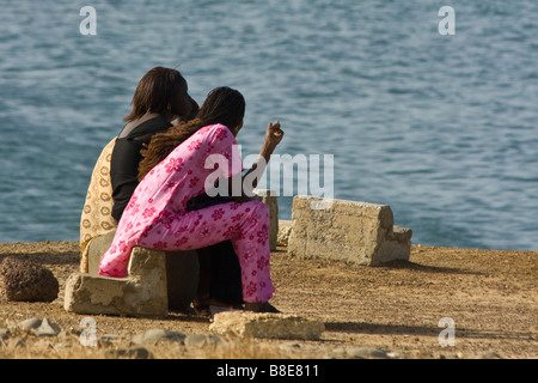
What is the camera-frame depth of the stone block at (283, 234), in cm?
2457.8
